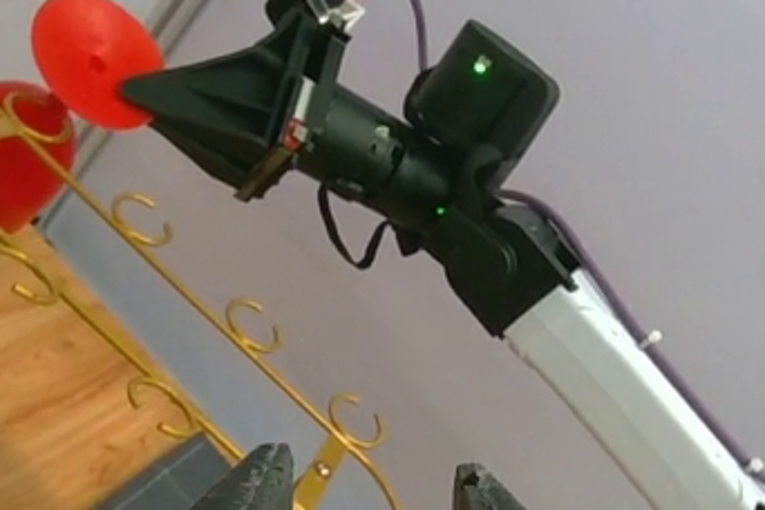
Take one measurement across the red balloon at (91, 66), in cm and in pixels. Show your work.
Physical size ~ 6.0 cm
Edges: (64, 104), (130, 16)
Apparent size = sqrt((130 - 64)**2 + (104 - 16)**2) = 110 px
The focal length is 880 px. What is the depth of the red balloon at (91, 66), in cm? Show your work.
Depth = focal length * physical size / apparent size = 880 * 6.0 / 110 = 48.0 cm
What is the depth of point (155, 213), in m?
0.951
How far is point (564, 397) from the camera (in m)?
0.529
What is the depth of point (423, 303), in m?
0.880
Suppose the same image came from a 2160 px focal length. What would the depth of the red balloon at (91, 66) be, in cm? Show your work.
Depth = focal length * physical size / apparent size = 2160 * 6.0 / 110 = 117.8 cm
